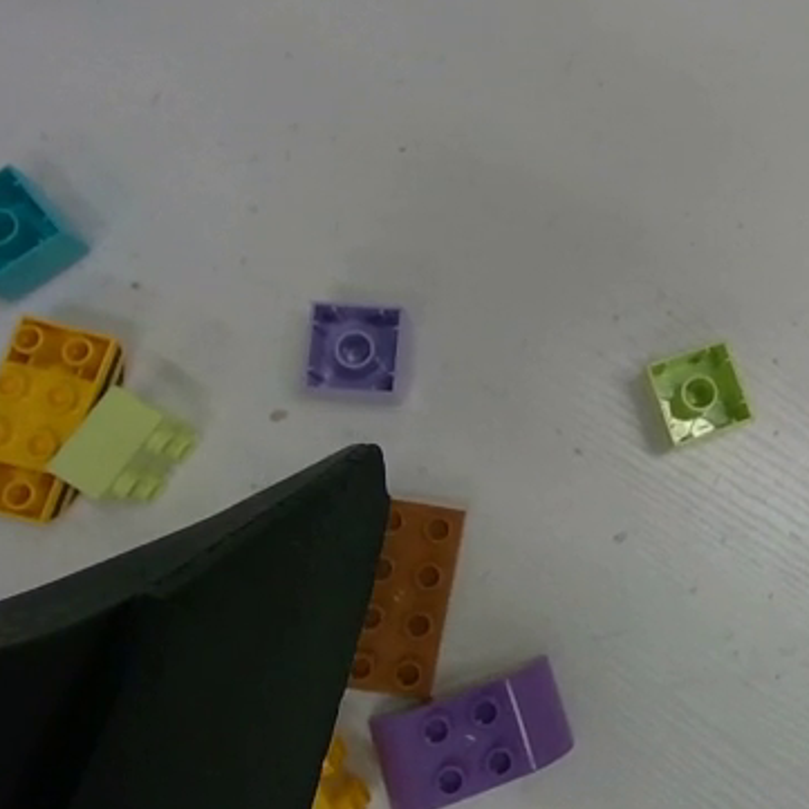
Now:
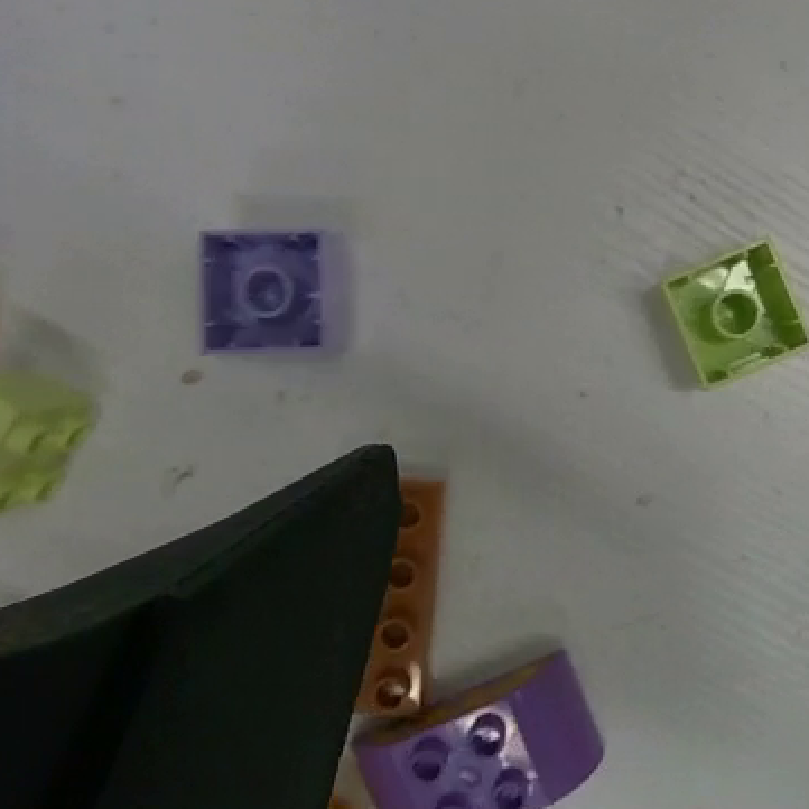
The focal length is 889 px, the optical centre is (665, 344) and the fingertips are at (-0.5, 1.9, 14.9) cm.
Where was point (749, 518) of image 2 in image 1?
[700, 557]
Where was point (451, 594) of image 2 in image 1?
[460, 603]
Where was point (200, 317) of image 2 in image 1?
[303, 363]
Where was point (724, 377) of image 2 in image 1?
[688, 443]
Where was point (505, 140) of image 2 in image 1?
[536, 259]
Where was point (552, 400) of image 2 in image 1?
[555, 454]
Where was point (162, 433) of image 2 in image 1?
[249, 456]
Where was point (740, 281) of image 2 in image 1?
[703, 370]
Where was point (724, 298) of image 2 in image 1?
[691, 381]
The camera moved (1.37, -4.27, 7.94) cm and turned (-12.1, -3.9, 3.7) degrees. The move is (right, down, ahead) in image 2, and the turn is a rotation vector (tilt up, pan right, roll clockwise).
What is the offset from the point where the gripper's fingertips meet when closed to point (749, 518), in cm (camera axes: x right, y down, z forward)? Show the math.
Same point in image 1: (700, 557)
Lens distortion: small
Corrected for the turn = (700, 557) rotated by (12.1, 3.9, -3.7) degrees = (767, 361)
Disparity in y = 361 - 518 = -157 px
Pixels from centre = 361 - 344 = 17 px
Depth = (focal length * move down - pixels from centre * move ahead) / disparity = (889 * (-4.27) - 17 * 7.94) / (-157) = (-3796.03 - 134.98) / (-157) = -3931.01 / (-157) = 25.0 cm
Right of the camera = (x - centre x) * depth / focal length = (749 - 665) * 25.0 / 889 = 2.4 cm
Down from the camera = (y - centre y) * depth / focal length = (518 - 344) * 25.0 / 889 = 4.9 cm
From the fingertips = (right, down, depth) - fingertips = (2.4, 4.9, 25.0) - (-0.5, 1.9, 14.9) = (2.9, 3.0, 10.1) cm
If I closed now, would that point be between the fingertips? no
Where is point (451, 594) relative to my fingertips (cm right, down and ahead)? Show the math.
Same point in image 1: (460, 603)
Lens distortion: small
Corrected for the turn = (460, 603) rotated by (12.1, 3.9, -3.7) degrees = (540, 417)
Disparity in y = 417 - 594 = -177 px
Pixels from centre = 417 - 344 = 73 px
Depth = (focal length * move down - pixels from centre * move ahead) / disparity = (889 * (-4.27) - 73 * 7.94) / (-177) = (-3796.03 - 579.62) / (-177) = -4375.65 / (-177) = 24.7 cm
Right of the camera = (x - centre x) * depth / focal length = (451 - 665) * 24.7 / 889 = -5.9 cm
Down from the camera = (y - centre y) * depth / focal length = (594 - 344) * 24.7 / 889 = 6.9 cm
From the fingertips = (right, down, depth) - fingertips = (-5.9, 6.9, 24.7) - (-0.5, 1.9, 14.9) = (-5.4, 5.0, 9.8) cm
If I closed now, would that point be between the fingertips? no
